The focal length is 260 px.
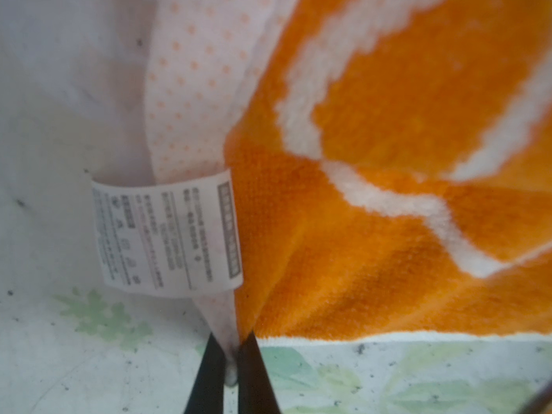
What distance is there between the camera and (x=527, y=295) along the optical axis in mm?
99

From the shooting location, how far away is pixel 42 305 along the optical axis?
81 millimetres

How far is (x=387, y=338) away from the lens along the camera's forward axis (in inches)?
4.26

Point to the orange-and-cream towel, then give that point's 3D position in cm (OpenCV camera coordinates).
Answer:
(435, 222), at (4.2, 0.4, 7.9)

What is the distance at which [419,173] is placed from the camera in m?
0.069

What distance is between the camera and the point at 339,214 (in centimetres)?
7.6

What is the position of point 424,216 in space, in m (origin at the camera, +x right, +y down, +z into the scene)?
(0.039, 0.002, 0.078)

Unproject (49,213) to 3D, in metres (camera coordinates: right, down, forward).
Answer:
(-0.065, 0.002, 0.066)

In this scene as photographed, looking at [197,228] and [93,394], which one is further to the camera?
[93,394]

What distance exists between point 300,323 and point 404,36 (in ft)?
0.270

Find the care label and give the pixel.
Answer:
[167, 234]

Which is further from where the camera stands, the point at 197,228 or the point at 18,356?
the point at 18,356

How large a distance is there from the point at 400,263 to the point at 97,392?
0.129 m

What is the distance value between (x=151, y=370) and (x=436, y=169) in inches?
4.63

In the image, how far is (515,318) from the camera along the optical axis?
0.346 ft

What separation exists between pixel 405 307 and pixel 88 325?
0.110 m

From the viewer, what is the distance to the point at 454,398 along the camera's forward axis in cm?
13.5

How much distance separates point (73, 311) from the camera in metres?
0.084
